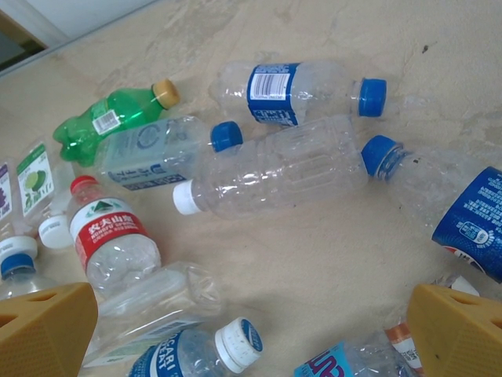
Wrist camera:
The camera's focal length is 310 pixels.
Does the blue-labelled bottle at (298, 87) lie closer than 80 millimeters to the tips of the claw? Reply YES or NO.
NO

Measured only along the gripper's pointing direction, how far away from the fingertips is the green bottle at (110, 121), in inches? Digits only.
10.6

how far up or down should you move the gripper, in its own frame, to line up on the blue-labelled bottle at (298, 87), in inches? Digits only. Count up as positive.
1.2

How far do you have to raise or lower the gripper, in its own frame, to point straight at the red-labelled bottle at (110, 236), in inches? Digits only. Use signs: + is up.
-3.3

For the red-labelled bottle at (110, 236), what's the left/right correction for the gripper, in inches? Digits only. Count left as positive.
4.7

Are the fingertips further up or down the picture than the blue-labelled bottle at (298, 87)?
down

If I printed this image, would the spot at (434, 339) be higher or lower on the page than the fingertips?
lower

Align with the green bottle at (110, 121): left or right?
left

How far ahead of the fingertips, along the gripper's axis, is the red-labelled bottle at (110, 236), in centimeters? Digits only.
14.4

